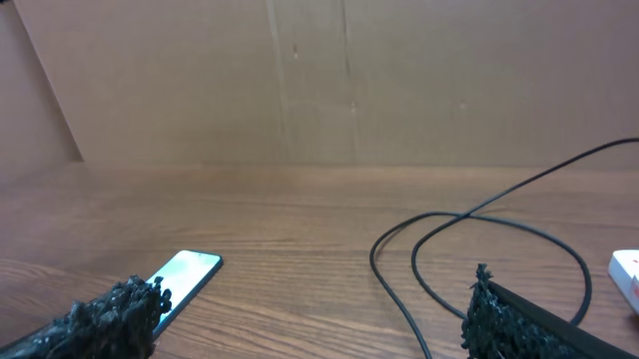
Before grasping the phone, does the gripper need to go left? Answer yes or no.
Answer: yes
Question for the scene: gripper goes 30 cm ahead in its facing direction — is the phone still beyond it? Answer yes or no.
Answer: no
